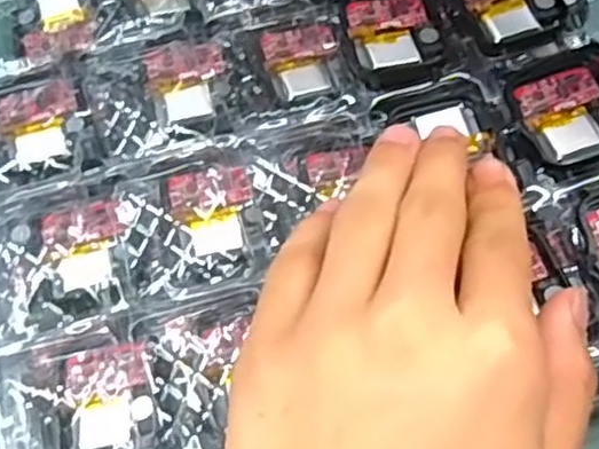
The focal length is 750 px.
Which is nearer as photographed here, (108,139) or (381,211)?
(381,211)

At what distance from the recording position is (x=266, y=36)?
300mm

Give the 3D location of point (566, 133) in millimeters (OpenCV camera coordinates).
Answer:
(96, -33, 267)

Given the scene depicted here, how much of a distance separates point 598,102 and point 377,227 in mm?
107

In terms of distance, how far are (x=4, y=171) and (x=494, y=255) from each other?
0.589ft

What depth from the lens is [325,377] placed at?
0.195m

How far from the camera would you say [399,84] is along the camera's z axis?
0.275 m

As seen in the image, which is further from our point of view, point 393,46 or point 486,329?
point 393,46

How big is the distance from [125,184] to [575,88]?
16.9 centimetres

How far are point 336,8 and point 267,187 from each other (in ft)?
0.255

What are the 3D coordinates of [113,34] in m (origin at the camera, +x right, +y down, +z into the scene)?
(-0.075, -0.077, 0.300)

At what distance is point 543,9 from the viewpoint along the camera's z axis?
0.285 meters

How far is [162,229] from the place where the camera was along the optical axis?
264mm

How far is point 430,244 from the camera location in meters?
0.216

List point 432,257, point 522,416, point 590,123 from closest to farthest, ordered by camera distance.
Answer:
point 522,416 < point 432,257 < point 590,123

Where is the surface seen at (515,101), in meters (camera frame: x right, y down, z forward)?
(0.080, -0.046, 0.274)

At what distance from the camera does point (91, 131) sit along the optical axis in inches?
11.19

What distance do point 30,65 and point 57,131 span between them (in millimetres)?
32

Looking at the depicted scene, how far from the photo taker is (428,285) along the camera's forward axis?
20.3 cm

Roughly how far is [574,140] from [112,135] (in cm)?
17.0

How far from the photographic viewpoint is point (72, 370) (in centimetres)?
25.8

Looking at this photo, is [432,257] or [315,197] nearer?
[432,257]

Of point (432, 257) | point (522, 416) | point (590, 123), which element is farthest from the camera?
point (590, 123)
